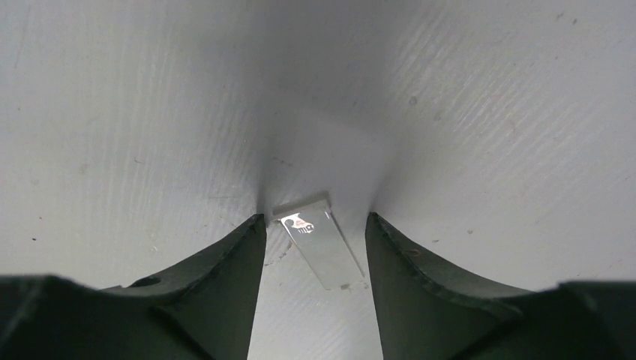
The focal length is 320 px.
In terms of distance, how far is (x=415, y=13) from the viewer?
9.5cm

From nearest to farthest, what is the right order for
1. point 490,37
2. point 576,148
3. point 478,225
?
point 490,37 < point 576,148 < point 478,225

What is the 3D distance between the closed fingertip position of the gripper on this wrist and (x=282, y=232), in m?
0.016

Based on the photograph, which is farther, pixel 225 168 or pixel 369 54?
pixel 225 168

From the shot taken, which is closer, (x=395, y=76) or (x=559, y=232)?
(x=395, y=76)

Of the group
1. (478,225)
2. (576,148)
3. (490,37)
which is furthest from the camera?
(478,225)

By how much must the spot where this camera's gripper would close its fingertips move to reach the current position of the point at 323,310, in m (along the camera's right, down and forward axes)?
(0.007, 0.060, 0.040)

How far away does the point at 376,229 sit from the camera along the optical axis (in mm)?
120

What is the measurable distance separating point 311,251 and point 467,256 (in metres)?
0.079

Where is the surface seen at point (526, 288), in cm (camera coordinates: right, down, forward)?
(11.6, 5.9, 17.2)

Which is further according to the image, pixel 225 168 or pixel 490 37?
pixel 225 168

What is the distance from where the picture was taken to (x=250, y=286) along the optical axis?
11.2 centimetres

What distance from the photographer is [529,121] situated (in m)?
0.115

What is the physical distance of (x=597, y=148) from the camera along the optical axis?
0.121 meters

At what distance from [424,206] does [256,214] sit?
0.246 ft

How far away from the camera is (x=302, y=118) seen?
0.386 ft

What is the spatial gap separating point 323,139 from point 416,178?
0.043m

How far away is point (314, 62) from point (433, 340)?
0.085 metres

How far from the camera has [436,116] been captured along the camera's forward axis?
0.115 m

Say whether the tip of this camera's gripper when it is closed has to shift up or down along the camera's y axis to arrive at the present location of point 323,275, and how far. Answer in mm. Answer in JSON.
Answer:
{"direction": "down", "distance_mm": 34}

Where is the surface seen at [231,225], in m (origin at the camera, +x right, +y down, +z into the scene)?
(-0.039, 0.021, 0.151)

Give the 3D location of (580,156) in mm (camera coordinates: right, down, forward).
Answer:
(105, -9, 123)

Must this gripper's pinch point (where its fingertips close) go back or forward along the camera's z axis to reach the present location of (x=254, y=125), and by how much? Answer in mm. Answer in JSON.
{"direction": "back", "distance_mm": 30}

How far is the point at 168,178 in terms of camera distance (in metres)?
0.135

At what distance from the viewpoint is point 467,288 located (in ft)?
0.219

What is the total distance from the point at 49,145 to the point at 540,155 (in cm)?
19.2
